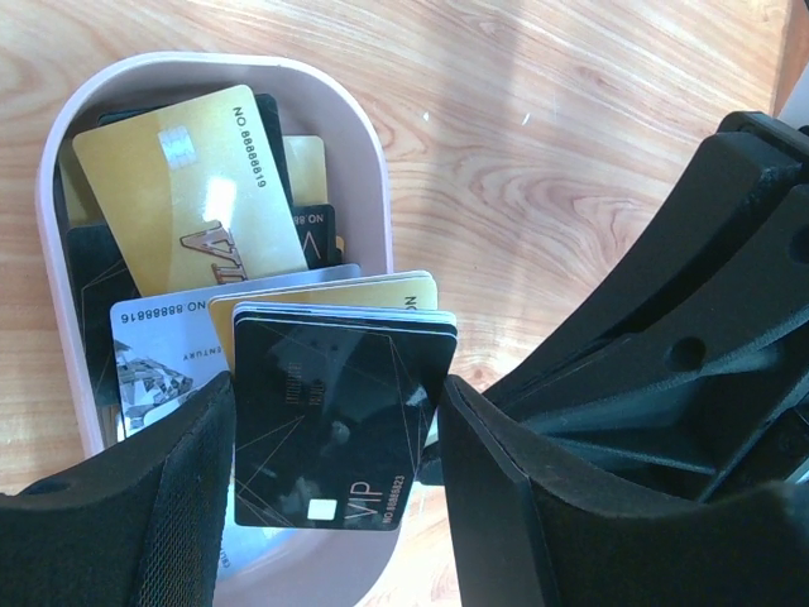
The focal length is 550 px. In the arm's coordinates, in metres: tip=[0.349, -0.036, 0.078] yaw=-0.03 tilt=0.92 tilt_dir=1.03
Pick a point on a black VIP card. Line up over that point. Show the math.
Black VIP card: at (339, 378)
Spot straight below the gripper: (344, 377)
Gap right in the picture ≈ -0.006 m
Gap up in the picture ≈ 0.002 m
Picture right, in the arm's axes = (cos(yaw), sin(yaw)) = (cos(-0.03), sin(-0.03)) = (1.000, -0.030)
Picture up, in the arm's axes = (-sin(yaw), cos(yaw)) = (0.030, 1.000)
Move = gap right · picture right + gap up · picture up = -0.006 · (1.000, -0.030) + 0.002 · (0.030, 1.000) = (-0.006, 0.002) m
Target = tip + move = (0.349, -0.036) + (-0.006, 0.002) = (0.343, -0.034) m
Length of the move = √((-0.006)² + 0.002²) = 0.006 m
Lined up before the move (within 0.02 m)? 0.006 < 0.02, so yes
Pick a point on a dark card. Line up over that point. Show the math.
Dark card: at (312, 218)
Spot straight below the gripper: (344, 377)
Gap right in the picture ≈ 0.013 m, after correcting for the viewing angle (in raw pixels, the point is left of the landing spot)
Gap up in the picture ≈ 0.044 m
Picture right, in the arm's axes = (cos(yaw), sin(yaw)) = (cos(-0.03), sin(-0.03)) = (1.000, -0.030)
Picture up, in the arm's axes = (-sin(yaw), cos(yaw)) = (0.030, 1.000)
Move = gap right · picture right + gap up · picture up = 0.013 · (1.000, -0.030) + 0.044 · (0.030, 1.000) = (0.014, 0.044) m
Target = tip + move = (0.349, -0.036) + (0.014, 0.044) = (0.363, 0.008) m
Length of the move = √(0.014² + 0.044²) = 0.046 m
Lined up before the move (within 0.02 m)? 0.046 ≥ 0.02, so no
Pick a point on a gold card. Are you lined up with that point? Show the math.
Gold card: at (178, 163)
Spot straight below the gripper: (344, 377)
Gap right in the picture ≈ -0.034 m
Gap up in the picture ≈ 0.058 m
Picture right, in the arm's axes = (cos(yaw), sin(yaw)) = (cos(-0.03), sin(-0.03)) = (1.000, -0.030)
Picture up, in the arm's axes = (-sin(yaw), cos(yaw)) = (0.030, 1.000)
Move = gap right · picture right + gap up · picture up = -0.034 · (1.000, -0.030) + 0.058 · (0.030, 1.000) = (-0.032, 0.059) m
Target = tip + move = (0.349, -0.036) + (-0.032, 0.059) = (0.317, 0.023) m
Length of the move = √((-0.032)² + 0.059²) = 0.067 m
Lined up (within 0.02 m)? 0.067 ≥ 0.02, so no
